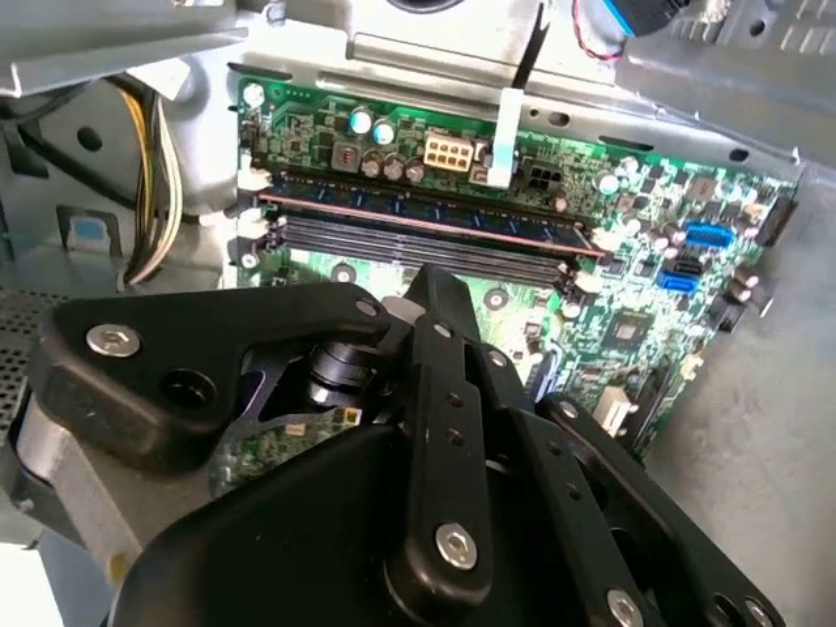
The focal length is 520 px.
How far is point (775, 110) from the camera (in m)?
0.124
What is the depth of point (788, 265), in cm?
23.4
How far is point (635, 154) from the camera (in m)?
0.221
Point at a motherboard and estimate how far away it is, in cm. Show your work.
Position in the image: (666, 225)
Endpoints: (266, 220), (737, 323)
Size in pixels = √((737 − 266)² + (323 − 220)²) = 482 px
Actual size ≈ 23.1 cm
Distance = focal length × actual size / size in pixels = 520 × 23.1 / 482 = 24.9 cm
